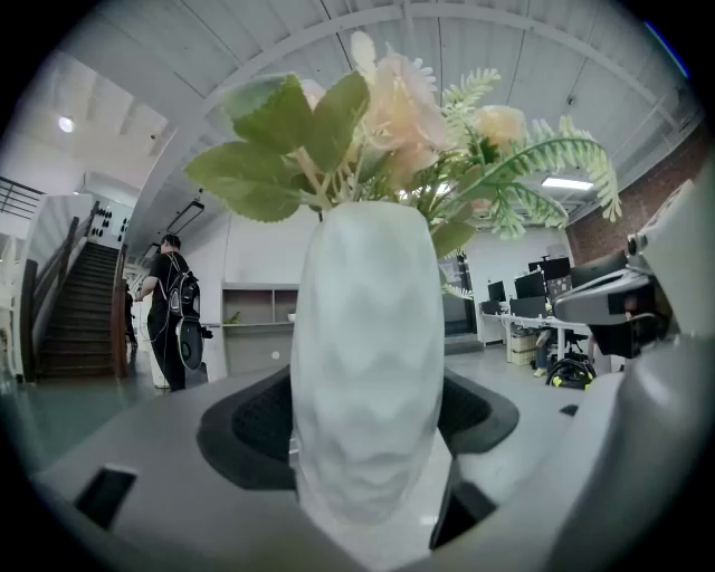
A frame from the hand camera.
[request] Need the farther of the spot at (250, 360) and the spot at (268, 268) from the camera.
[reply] the spot at (268, 268)
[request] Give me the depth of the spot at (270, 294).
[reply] 1.05 metres
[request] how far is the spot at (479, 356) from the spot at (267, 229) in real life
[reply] 4.02 metres
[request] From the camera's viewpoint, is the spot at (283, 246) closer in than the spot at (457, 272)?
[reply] yep
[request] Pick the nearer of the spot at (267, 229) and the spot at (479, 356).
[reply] the spot at (267, 229)
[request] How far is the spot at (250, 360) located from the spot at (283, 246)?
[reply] 1.21 metres
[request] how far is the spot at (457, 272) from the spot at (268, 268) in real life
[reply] 3.82 metres
